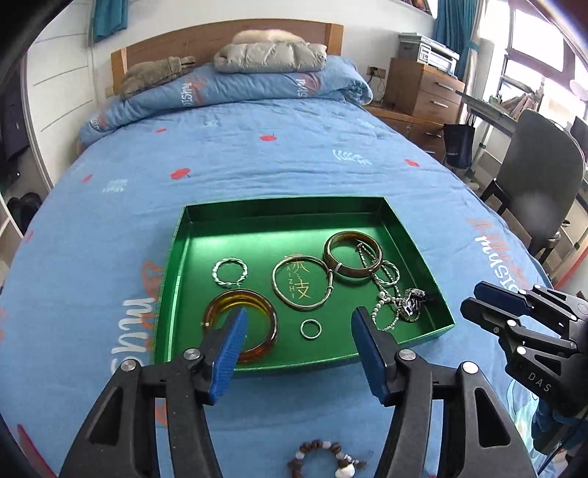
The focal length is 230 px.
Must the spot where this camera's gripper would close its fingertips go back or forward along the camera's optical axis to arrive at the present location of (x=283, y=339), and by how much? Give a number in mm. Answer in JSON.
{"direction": "forward", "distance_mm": 78}

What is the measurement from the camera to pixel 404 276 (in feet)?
0.89

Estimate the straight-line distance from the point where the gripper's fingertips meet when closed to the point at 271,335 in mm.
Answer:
82

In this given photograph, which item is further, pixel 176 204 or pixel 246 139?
pixel 246 139

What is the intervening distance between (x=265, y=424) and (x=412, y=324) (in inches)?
7.24

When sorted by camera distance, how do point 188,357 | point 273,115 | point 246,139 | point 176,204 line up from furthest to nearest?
1. point 273,115
2. point 246,139
3. point 176,204
4. point 188,357

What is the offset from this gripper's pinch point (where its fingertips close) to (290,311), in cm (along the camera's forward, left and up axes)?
(9.9, 0.8, -2.8)

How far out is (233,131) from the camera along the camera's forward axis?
57.4 cm

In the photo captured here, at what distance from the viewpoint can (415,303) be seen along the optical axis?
232 mm

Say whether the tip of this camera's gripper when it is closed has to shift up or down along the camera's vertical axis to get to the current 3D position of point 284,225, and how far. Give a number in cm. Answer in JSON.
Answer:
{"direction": "up", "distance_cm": 6.9}

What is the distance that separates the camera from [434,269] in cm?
28.2

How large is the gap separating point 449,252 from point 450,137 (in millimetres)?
1478

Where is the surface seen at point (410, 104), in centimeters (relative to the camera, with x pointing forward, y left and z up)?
(121.1, -78.3, 102.8)

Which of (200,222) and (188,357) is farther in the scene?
(200,222)

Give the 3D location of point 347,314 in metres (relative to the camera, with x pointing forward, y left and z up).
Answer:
(0.231, -0.051, -0.068)

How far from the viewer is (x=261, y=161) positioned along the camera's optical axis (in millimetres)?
446

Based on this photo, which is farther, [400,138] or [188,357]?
[400,138]

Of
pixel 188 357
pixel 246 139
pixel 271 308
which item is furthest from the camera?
pixel 246 139

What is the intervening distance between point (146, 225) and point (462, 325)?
0.48m

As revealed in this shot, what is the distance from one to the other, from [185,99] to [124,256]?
893 mm

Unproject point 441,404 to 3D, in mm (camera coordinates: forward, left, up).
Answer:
(160, -148, -161)

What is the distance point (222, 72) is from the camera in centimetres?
76.5

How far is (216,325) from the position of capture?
204 mm

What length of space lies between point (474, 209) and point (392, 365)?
531mm

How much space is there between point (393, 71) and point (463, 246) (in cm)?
169.7

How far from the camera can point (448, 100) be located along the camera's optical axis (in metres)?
1.13

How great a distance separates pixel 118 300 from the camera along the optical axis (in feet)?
0.70
